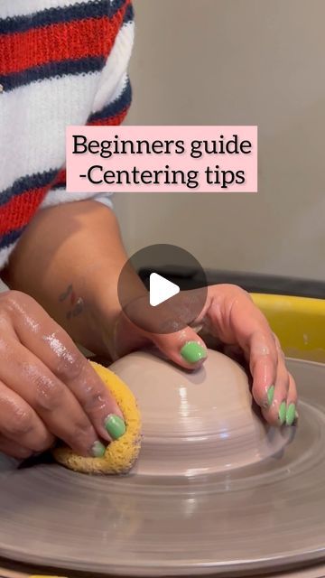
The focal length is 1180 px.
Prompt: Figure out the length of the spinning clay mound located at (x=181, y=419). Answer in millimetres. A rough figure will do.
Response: approx. 184 millimeters

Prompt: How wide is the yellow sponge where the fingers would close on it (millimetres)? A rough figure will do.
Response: approx. 69 millimeters

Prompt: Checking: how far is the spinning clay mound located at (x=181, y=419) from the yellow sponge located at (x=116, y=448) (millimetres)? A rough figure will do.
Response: approx. 62 millimeters

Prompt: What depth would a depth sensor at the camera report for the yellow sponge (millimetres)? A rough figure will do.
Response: approx. 887 millimeters

